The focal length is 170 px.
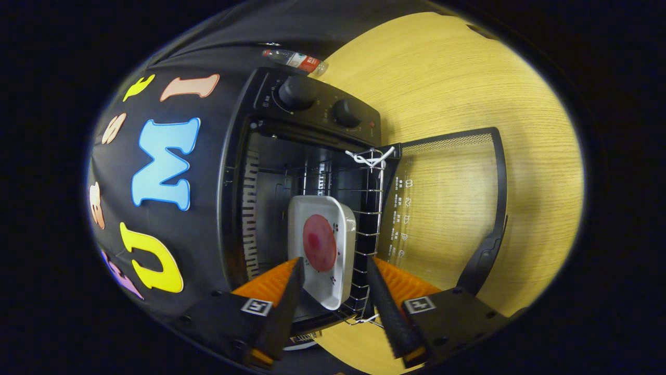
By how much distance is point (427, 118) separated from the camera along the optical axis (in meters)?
0.164

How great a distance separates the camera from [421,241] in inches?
6.05

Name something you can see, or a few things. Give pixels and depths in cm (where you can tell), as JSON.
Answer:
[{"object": "plastic bottle", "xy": [296, 60]}, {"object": "wooden table", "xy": [468, 78]}, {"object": "black toaster oven", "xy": [312, 112], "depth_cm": 13.8}, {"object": "wire rack", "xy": [373, 211]}, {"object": "white rectangular dish", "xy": [344, 221], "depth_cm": 14.8}]

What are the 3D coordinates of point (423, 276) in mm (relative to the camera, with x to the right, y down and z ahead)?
(94, 109, 142)

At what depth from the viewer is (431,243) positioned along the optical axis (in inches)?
5.72

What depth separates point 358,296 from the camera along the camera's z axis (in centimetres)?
15.5

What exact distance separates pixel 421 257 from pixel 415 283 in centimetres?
7.4

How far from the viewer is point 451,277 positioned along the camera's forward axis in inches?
4.72

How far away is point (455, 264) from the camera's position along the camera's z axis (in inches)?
4.81

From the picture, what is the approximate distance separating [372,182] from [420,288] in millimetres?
119

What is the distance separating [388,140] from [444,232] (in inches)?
5.71

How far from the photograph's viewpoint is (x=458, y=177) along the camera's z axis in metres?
0.136

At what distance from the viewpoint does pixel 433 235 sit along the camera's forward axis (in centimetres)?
14.5

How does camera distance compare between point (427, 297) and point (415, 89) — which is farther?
point (415, 89)

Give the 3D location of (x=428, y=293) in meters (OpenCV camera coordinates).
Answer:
(0.055, 0.072, 0.070)

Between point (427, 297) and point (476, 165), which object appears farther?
point (476, 165)

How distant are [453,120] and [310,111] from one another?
0.157 metres
